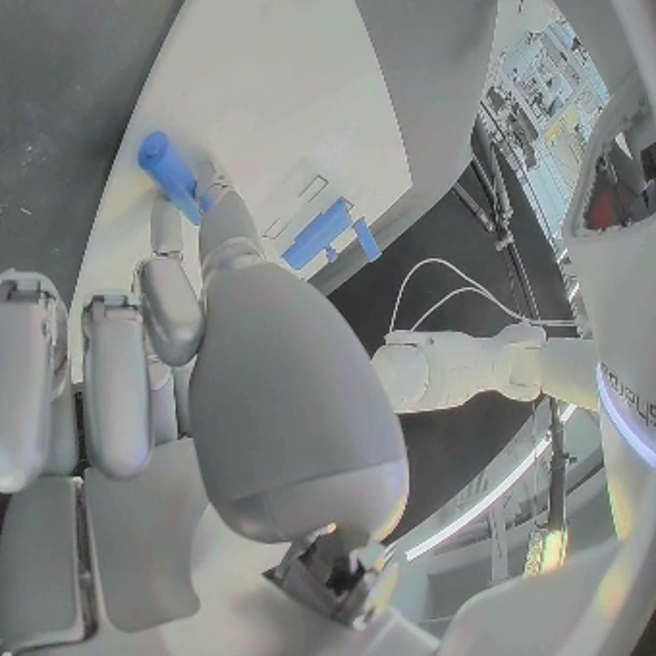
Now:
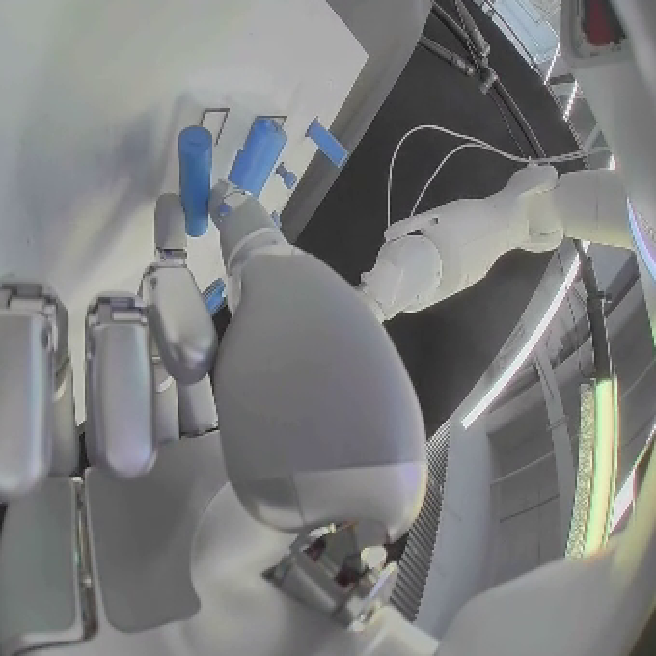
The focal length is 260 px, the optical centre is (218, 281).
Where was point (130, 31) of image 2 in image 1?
[310, 102]
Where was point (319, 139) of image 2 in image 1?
[359, 232]
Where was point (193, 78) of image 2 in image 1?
[319, 148]
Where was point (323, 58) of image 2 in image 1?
[385, 173]
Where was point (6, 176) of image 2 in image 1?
[209, 133]
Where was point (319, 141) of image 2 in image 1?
[359, 234]
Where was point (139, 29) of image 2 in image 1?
[314, 104]
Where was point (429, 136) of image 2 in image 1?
[441, 270]
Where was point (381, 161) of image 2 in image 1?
[394, 277]
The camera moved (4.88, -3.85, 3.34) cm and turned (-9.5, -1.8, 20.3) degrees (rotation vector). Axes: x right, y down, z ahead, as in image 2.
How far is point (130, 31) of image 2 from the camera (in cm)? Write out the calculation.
In image 1: (310, 102)
Lens distortion: too large to triangulate
Depth by eye ≈ 6.9 cm
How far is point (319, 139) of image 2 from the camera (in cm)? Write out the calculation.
In image 1: (359, 232)
Lens distortion: too large to triangulate
Depth by eye ≈ 22.3 cm
